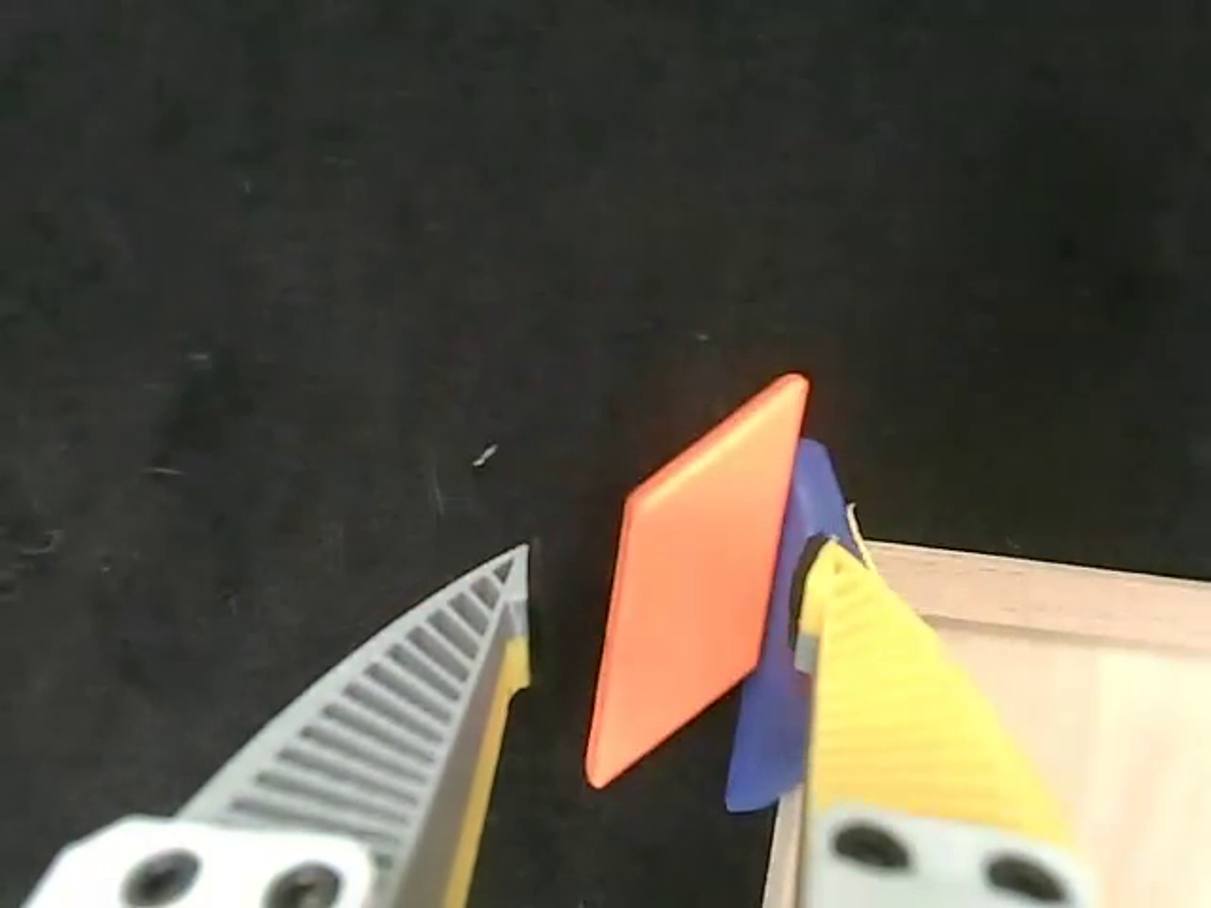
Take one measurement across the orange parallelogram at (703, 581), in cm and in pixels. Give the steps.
Actual size ≈ 2.6 cm
Edges: (616, 565), (766, 593)
Apparent size = √((766 − 616)² + (593 − 565)²) = 153 px
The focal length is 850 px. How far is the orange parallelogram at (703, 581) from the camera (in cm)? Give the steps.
Depth = focal length × actual size ÷ apparent size = 850 × 2.6 ÷ 153 = 14.4 cm
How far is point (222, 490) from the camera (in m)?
0.137
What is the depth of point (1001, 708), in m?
0.157
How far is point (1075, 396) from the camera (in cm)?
15.4
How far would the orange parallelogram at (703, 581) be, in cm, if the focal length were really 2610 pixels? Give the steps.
Depth = focal length × actual size ÷ apparent size = 2610 × 2.6 ÷ 153 = 44.4 cm
